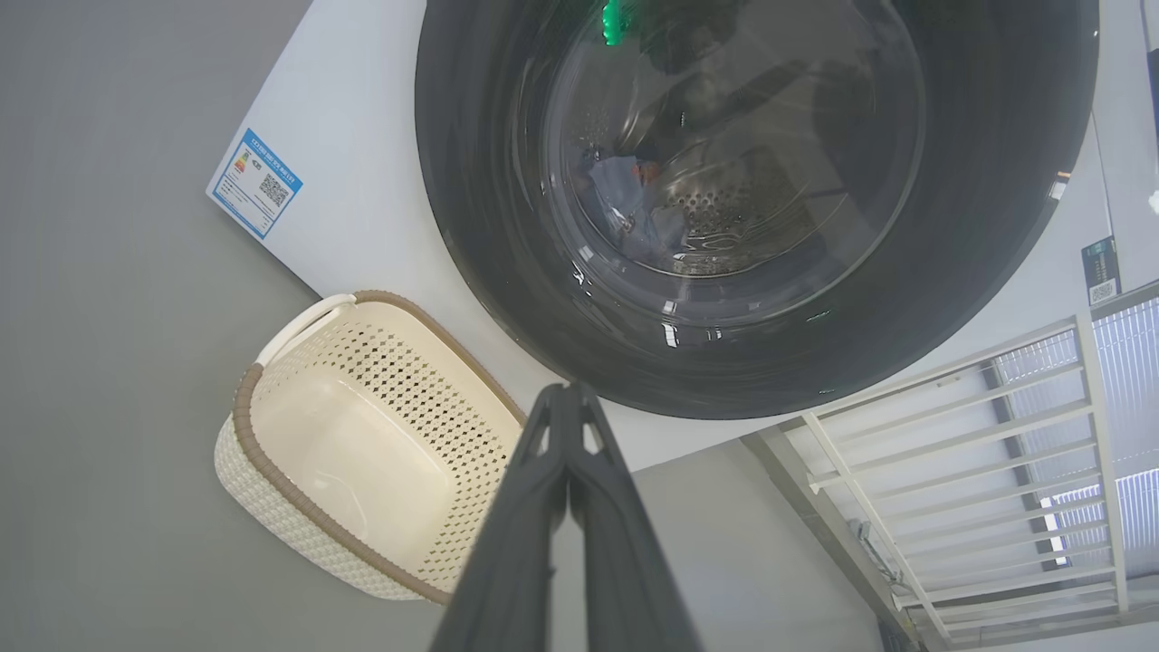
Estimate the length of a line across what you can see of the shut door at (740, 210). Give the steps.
Physical span ≈ 45.0 cm
Edges: (433, 210), (1051, 210)
Span in pixels = 1051 − 433 = 618 px
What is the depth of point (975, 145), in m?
0.283
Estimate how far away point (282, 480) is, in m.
0.295
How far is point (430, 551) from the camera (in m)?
0.473
